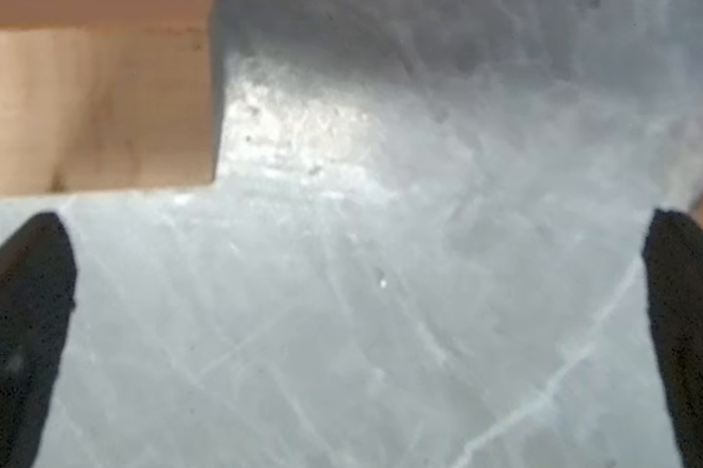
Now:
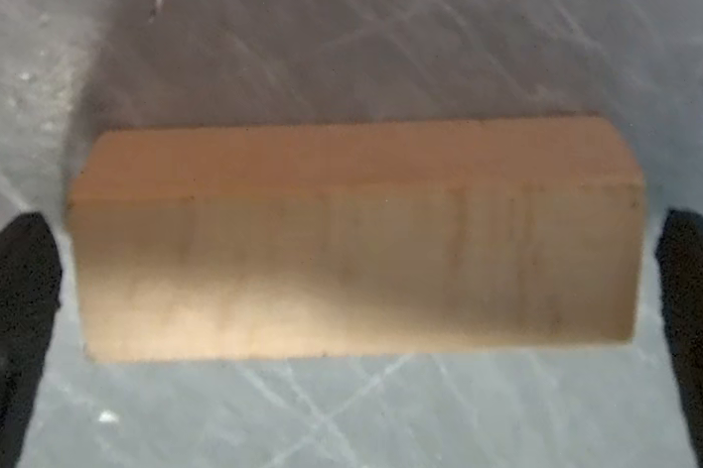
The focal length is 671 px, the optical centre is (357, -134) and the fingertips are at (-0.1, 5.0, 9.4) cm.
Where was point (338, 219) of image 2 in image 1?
out of view
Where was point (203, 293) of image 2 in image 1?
out of view
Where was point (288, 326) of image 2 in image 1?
out of view
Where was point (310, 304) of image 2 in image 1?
out of view
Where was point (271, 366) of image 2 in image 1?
out of view
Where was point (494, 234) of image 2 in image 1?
[63, 77]
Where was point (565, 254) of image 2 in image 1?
[136, 97]
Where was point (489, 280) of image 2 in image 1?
[63, 124]
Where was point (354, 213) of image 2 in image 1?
out of view
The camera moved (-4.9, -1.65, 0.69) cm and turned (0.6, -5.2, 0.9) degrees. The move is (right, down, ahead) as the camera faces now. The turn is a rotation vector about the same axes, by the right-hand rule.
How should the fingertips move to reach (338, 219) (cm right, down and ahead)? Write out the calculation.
In image 1: out of view, so can't triangulate
Estimated depth ~ 8.6 cm
Right of the camera ~ -0.2 cm
Down from the camera ~ 4.3 cm
Offset = (right, down, depth) - fingertips = (-0.2, 4.3, 8.6) - (-0.1, 5.0, 9.4) = (-0.1, -0.7, -0.8) cm
Would closing now pinch that exact spot? maybe
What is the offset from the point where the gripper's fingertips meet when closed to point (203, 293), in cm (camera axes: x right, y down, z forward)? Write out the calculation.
In image 1: out of view, so can't triangulate
Estimated depth ~ 8.8 cm
Right of the camera ~ -2.0 cm
Down from the camera ~ 5.2 cm
Offset = (right, down, depth) - fingertips = (-2.0, 5.2, 8.8) - (-0.1, 5.0, 9.4) = (-1.9, 0.2, -0.6) cm
Would closing now pinch that exact spot? yes
